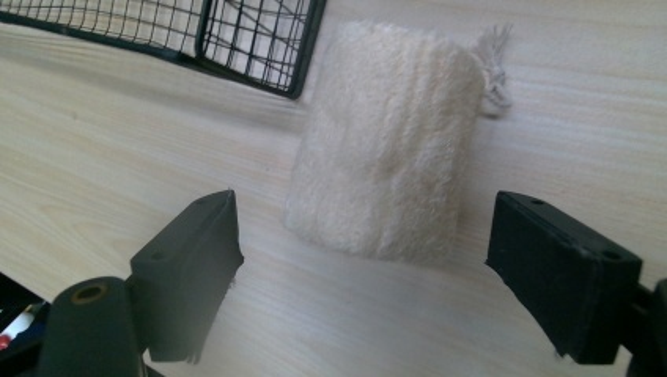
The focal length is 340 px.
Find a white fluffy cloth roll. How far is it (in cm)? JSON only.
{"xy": [372, 206], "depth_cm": 10.6}
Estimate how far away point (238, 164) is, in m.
0.199
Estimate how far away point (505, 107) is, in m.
0.148
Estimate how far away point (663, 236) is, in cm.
13.0
